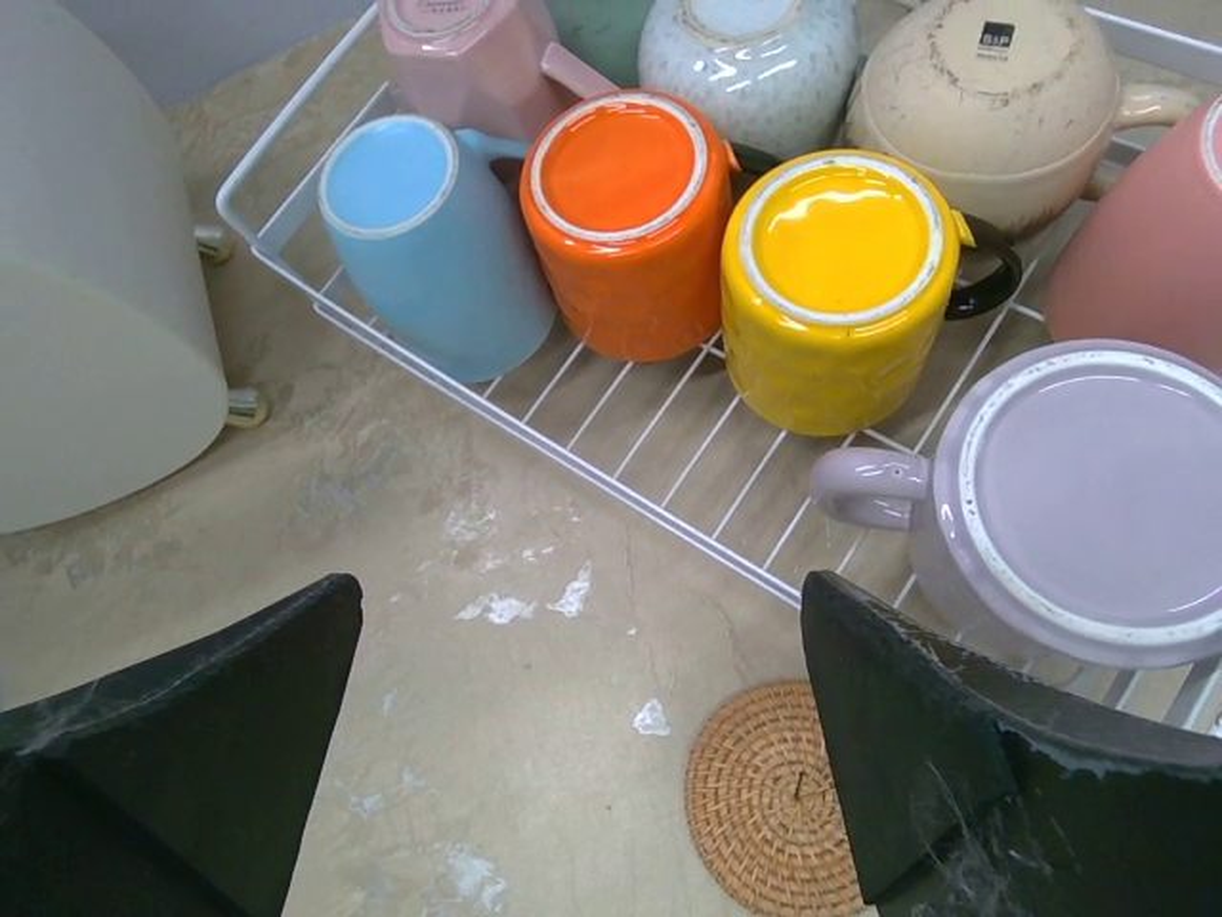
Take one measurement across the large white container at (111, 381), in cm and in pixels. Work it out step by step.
Actual size ≈ 22.8 cm
Opposite edges: (113, 56), (113, 499)
Size in the image = 499 - 56 = 443 px
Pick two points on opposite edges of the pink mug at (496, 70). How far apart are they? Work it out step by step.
Actual size ≈ 8.4 cm
Opposite edges: (392, 70), (592, 70)
Size in the image = 592 - 392 = 200 px
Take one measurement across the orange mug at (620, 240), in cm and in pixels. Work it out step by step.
Actual size ≈ 11.2 cm
Opposite edges: (607, 355), (639, 90)
Size in the image = √((639 - 607)² + (355 - 90)²) = 267 px
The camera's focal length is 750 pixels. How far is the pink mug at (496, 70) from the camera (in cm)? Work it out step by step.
Depth = focal length × actual size / size in the image = 750 × 8.4 / 200 = 31.5 cm
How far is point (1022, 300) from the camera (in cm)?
36.3
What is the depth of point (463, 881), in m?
0.34
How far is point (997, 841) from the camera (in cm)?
7.3
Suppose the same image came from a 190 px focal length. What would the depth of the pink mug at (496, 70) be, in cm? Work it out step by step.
Depth = focal length × actual size / size in the image = 190 × 8.4 / 200 = 8.0 cm
